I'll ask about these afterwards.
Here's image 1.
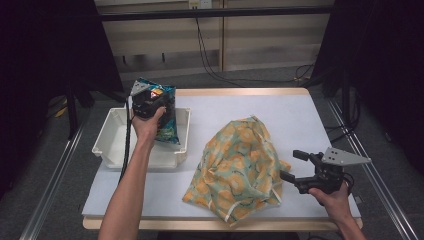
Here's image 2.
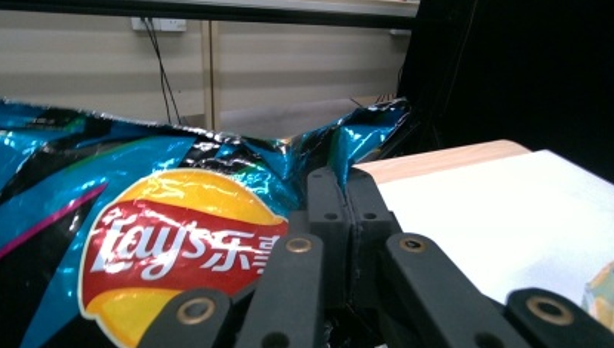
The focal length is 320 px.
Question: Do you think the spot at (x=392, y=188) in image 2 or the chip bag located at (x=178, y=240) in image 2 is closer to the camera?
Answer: The chip bag located at (x=178, y=240) in image 2.

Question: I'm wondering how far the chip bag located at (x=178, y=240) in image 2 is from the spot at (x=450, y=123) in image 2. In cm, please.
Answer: Roughly 159.4 cm.

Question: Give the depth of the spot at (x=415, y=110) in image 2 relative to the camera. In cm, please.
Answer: Roughly 149.2 cm.

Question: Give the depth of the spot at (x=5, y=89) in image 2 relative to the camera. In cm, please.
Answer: Roughly 98.9 cm.

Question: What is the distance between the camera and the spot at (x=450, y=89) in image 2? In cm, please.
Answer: Roughly 144.3 cm.

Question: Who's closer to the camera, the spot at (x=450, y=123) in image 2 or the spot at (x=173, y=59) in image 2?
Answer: The spot at (x=173, y=59) in image 2.

